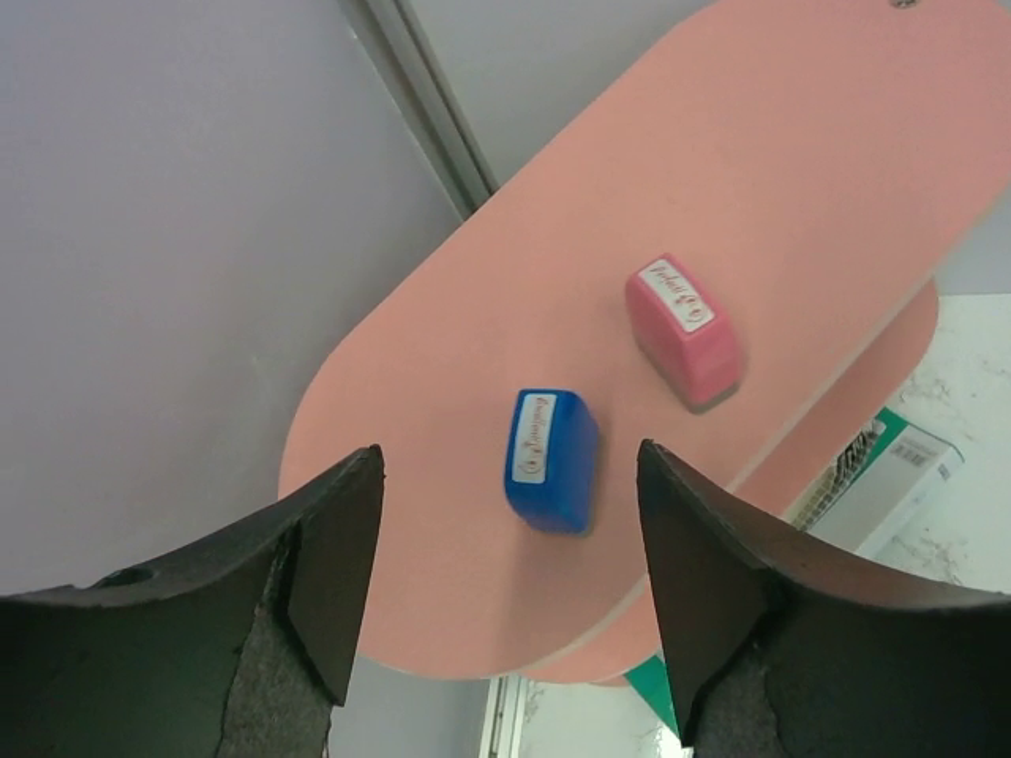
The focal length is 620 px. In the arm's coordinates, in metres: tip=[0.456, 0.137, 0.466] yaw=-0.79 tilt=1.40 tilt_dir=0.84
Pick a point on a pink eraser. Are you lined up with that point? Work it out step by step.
Pink eraser: at (686, 330)
Spot straight below the gripper: (578, 536)
Offset right in the image: about 0.046 m
Offset up in the image: about 0.052 m
Image right, in the arm's axes = (cos(yaw), sin(yaw)) = (cos(-0.79), sin(-0.79)) = (0.704, -0.710)
Image up, in the arm's axes = (-sin(yaw), cos(yaw)) = (0.710, 0.704)
Move = offset right * image right + offset up * image up = 0.046 * (0.704, -0.710) + 0.052 * (0.710, 0.704) = (0.069, 0.004) m
Target = tip + move = (0.456, 0.137) + (0.069, 0.004) = (0.525, 0.141) m
Length of the move = sqrt(0.069^2 + 0.004^2) = 0.069 m
Lined up (within 0.02 m)? 0.069 >= 0.02, so no
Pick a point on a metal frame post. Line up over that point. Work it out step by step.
Metal frame post: at (417, 97)
Spot straight below the gripper: (578, 536)
Offset right in the image: about -0.107 m
Offset up in the image: about 0.330 m
Image right, in the arm's axes = (cos(yaw), sin(yaw)) = (cos(-0.79), sin(-0.79)) = (0.704, -0.710)
Image up, in the arm's axes = (-sin(yaw), cos(yaw)) = (0.710, 0.704)
Move = offset right * image right + offset up * image up = -0.107 * (0.704, -0.710) + 0.330 * (0.710, 0.704) = (0.159, 0.308) m
Target = tip + move = (0.456, 0.137) + (0.159, 0.308) = (0.615, 0.445) m
Length of the move = sqrt(0.159^2 + 0.308^2) = 0.347 m
Lined up already (within 0.02 m)? 0.347 >= 0.02, so no
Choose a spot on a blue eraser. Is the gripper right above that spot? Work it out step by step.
Blue eraser: at (552, 460)
Spot straight below the gripper: (578, 536)
Offset right in the image: about 0.001 m
Offset up in the image: about 0.015 m
Image right, in the arm's axes = (cos(yaw), sin(yaw)) = (cos(-0.79), sin(-0.79)) = (0.704, -0.710)
Image up, in the arm's axes = (-sin(yaw), cos(yaw)) = (0.710, 0.704)
Move = offset right * image right + offset up * image up = 0.001 * (0.704, -0.710) + 0.015 * (0.710, 0.704) = (0.011, 0.010) m
Target = tip + move = (0.456, 0.137) + (0.011, 0.010) = (0.467, 0.147) m
Length of the move = sqrt(0.011^2 + 0.010^2) = 0.015 m
Lined up (within 0.02 m)? 0.015 < 0.02, so yes
